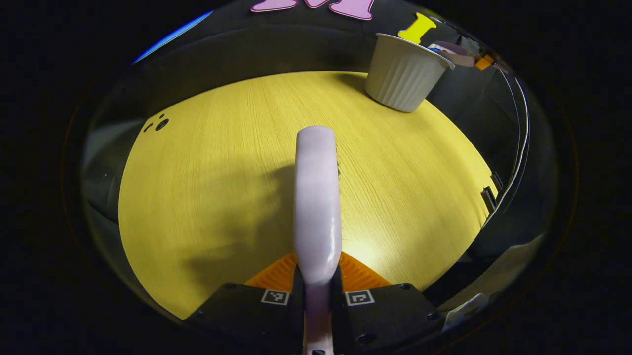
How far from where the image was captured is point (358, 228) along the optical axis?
0.193m

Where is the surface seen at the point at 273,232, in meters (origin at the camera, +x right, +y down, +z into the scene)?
(-0.051, 0.072, 0.177)

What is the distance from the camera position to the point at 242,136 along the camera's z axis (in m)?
0.245

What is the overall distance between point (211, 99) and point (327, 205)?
432 mm

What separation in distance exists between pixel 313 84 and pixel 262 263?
476 mm

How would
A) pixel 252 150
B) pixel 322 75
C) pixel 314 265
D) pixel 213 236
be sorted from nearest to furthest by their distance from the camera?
pixel 314 265 < pixel 213 236 < pixel 252 150 < pixel 322 75

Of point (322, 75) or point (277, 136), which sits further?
point (322, 75)

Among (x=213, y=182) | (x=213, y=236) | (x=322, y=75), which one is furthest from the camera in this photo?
(x=322, y=75)

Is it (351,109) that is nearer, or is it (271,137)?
(271,137)

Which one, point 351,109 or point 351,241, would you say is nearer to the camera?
point 351,241

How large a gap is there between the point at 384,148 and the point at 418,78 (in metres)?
0.242

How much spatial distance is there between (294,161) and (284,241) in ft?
0.421

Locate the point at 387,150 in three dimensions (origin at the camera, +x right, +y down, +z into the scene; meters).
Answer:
(0.136, -0.065, 0.271)

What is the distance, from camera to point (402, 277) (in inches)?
6.29

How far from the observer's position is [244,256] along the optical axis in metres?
0.156

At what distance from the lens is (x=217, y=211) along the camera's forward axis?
178 mm

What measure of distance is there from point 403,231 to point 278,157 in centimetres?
22.6

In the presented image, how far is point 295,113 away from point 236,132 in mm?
123

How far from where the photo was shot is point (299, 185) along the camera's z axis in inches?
4.63

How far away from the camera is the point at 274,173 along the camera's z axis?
0.716 feet

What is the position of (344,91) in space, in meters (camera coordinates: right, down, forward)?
(0.081, -0.285, 0.371)

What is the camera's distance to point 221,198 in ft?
0.617

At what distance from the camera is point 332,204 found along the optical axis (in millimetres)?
112
